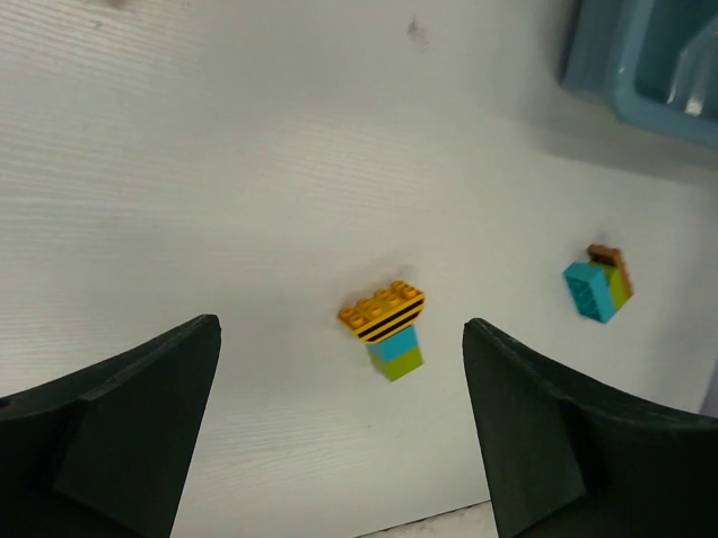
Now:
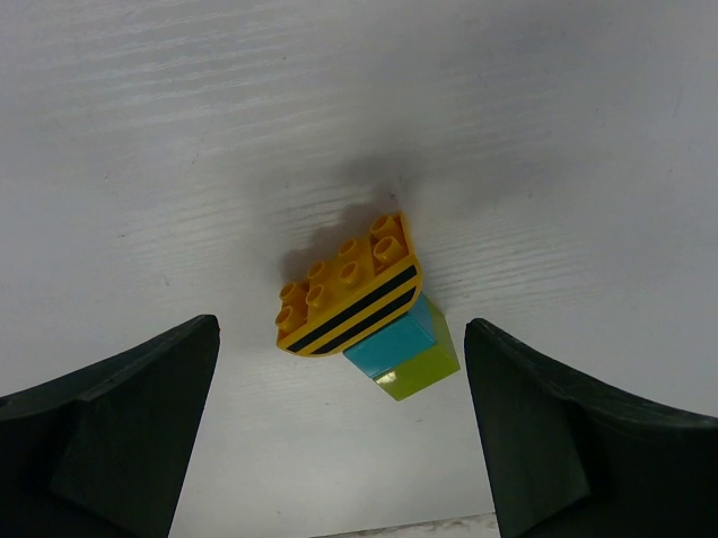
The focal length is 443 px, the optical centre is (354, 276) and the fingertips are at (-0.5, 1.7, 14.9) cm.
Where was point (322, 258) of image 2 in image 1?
[367, 297]
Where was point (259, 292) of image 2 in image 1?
[326, 313]
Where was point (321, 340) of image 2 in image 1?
[372, 333]
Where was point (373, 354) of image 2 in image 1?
[390, 347]
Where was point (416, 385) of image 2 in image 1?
[401, 372]
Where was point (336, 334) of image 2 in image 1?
[380, 331]
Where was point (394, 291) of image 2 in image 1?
[411, 310]
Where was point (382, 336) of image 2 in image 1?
[398, 336]
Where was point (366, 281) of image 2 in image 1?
[400, 303]
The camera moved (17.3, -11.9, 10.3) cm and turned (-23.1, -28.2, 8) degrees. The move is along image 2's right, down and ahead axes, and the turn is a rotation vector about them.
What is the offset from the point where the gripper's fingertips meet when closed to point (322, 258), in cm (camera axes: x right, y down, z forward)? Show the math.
Same point in image 1: (367, 297)
Lens distortion: small
With the camera's turn undone = (367, 297) rotated by (23.1, 28.2, -8) degrees = (611, 75)
Parallax in x = 611 - 322 = 289 px
Pixels from centre = 611 - 354 = 257 px
Depth = (focal length · move right - pixels from centre · move ahead) / parallax = (443 · 17.3 - 257 · 10.3) / 289 = (7663.9 - 2647.1) / 289 = 5016.8 / 289 = 17.4 cm
Right of the camera = (x - centre x) · depth / focal length = (322 - 354) · 17.4 / 443 = -1.3 cm
Down from the camera = (y - centre y) · depth / focal length = (258 - 276) · 17.4 / 443 = -0.7 cm
Offset = (right, down, depth) - fingertips = (-1.3, -0.7, 17.4) - (-0.5, 1.7, 14.9) = (-0.8, -2.4, 2.5) cm
Would the fingertips close on that exact spot? no
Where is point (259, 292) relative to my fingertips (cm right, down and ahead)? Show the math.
Same point in image 1: (326, 313)
Lens distortion: small
With the camera's turn undone = (326, 313) rotated by (23.1, 28.2, -8) degrees = (556, 107)
Parallax in x = 556 - 259 = 297 px
Pixels from centre = 556 - 354 = 202 px
Depth = (focal length · move right - pixels from centre · move ahead) / parallax = (443 · 17.3 - 202 · 10.3) / 297 = (7663.9 - 2080.6) / 297 = 5583.3 / 297 = 18.8 cm
Right of the camera = (x - centre x) · depth / focal length = (259 - 354) · 18.8 / 443 = -4.0 cm
Down from the camera = (y - centre y) · depth / focal length = (292 - 276) · 18.8 / 443 = 0.7 cm
Offset = (right, down, depth) - fingertips = (-4.0, 0.7, 18.8) - (-0.5, 1.7, 14.9) = (-3.5, -1.0, 3.9) cm
Would the fingertips close on that exact spot? no
